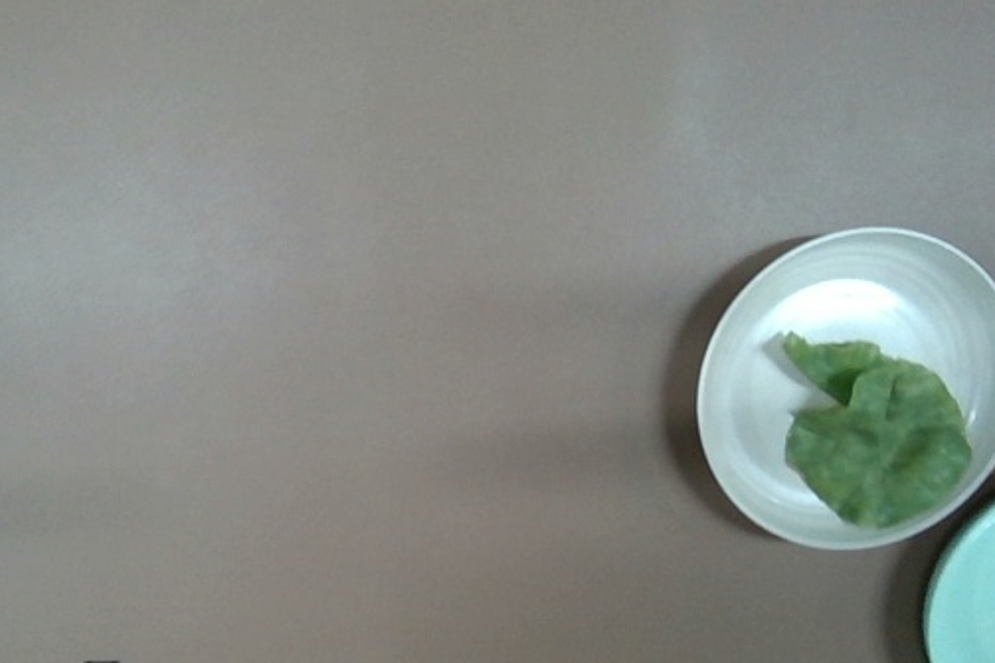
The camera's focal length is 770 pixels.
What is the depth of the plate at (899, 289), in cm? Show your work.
Physical size ≈ 19.8 cm
Edge pixels: (859, 230), (859, 547)
Size in pixels = 547 - 230 = 317 px
Depth = focal length * physical size / size in pixels = 770 * 19.8 / 317 = 48.1 cm
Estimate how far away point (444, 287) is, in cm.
47.8
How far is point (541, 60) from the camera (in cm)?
45.4
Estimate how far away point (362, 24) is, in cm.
45.1
